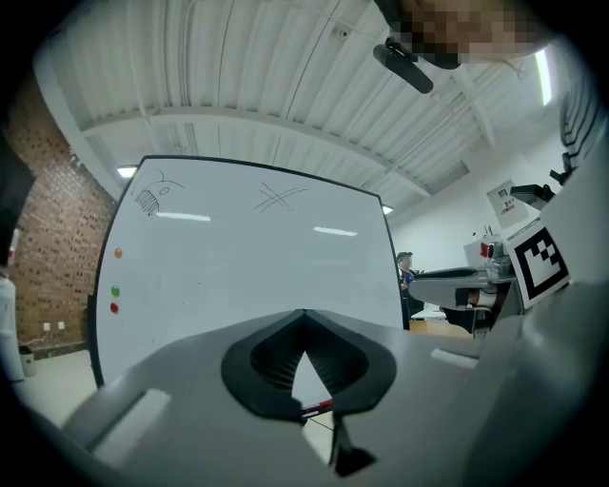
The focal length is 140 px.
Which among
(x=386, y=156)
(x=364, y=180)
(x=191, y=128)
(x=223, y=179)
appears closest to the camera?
(x=223, y=179)

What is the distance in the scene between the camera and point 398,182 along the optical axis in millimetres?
2424

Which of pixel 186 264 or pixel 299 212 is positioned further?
pixel 299 212

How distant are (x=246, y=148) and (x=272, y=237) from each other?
1.846 meters

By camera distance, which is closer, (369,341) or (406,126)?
(369,341)

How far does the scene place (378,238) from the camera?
0.644 meters

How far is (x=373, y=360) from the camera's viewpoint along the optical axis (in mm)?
47

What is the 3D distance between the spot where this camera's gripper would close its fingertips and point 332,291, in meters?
0.386

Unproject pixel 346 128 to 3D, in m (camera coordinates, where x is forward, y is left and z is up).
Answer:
(1.521, -0.540, 1.454)

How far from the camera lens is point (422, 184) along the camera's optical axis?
2.525 m

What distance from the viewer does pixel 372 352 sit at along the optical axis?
5.3 centimetres

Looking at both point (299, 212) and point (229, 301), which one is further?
point (299, 212)

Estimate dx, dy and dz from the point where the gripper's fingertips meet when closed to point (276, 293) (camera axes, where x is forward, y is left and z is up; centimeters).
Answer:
(29.3, 9.1, -9.7)

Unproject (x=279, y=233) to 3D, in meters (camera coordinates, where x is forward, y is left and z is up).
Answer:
(0.471, 0.084, 0.029)

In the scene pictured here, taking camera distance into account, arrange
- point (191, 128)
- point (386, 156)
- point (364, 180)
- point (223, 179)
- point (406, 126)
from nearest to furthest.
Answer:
point (223, 179) < point (191, 128) < point (406, 126) < point (386, 156) < point (364, 180)

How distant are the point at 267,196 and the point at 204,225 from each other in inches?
9.47

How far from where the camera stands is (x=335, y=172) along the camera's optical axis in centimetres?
227.5

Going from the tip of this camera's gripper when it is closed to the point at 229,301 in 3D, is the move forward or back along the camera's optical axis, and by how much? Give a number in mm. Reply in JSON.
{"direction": "forward", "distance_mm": 239}

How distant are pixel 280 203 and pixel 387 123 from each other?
200.7cm

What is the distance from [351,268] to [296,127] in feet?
5.497

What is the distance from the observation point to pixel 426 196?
2739mm

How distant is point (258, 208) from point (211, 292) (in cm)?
30.1

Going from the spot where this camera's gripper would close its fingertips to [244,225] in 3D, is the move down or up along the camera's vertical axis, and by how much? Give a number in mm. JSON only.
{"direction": "up", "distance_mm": 105}

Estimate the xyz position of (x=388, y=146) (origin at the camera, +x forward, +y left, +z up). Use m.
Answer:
(1.730, -1.255, 1.440)

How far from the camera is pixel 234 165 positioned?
19.52 inches

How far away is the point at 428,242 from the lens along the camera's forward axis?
2.860m

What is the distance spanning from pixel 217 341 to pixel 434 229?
13.547ft
